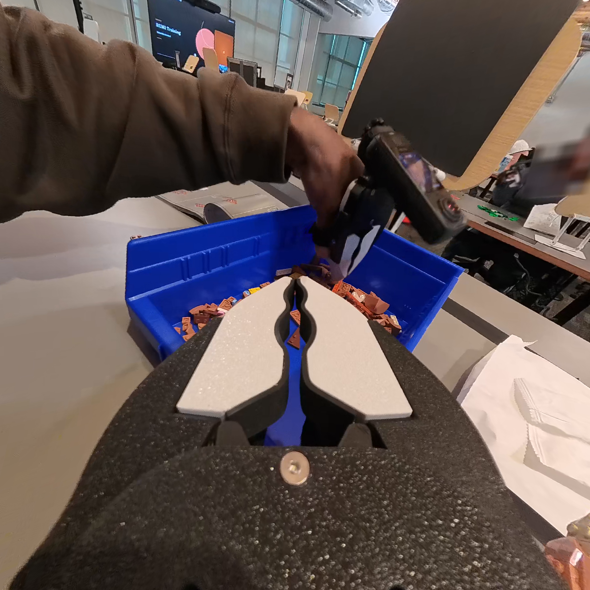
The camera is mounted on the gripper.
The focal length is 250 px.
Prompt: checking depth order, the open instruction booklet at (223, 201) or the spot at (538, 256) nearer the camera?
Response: the open instruction booklet at (223, 201)

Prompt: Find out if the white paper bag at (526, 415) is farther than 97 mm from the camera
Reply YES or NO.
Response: YES

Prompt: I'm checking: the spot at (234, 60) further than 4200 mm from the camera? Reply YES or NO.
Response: NO

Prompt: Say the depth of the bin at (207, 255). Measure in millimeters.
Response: ~259 mm

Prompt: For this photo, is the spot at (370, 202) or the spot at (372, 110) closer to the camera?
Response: the spot at (370, 202)

